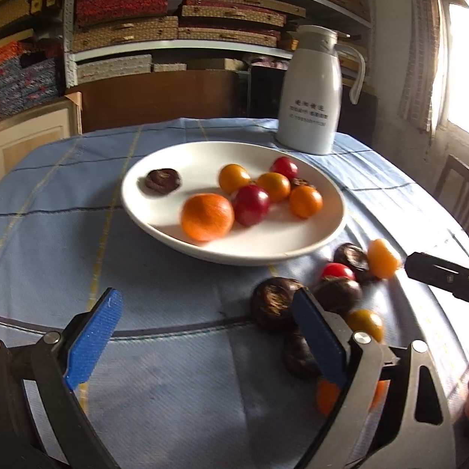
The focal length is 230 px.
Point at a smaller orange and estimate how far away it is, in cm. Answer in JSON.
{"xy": [277, 185], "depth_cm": 24.9}
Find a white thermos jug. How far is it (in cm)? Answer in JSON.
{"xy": [310, 98], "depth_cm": 38.0}
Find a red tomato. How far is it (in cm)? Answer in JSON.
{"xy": [335, 270], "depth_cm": 16.7}
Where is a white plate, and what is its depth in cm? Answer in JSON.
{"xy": [283, 236], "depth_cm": 22.3}
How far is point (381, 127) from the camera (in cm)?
112.8
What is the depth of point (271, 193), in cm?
25.1
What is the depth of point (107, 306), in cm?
9.5
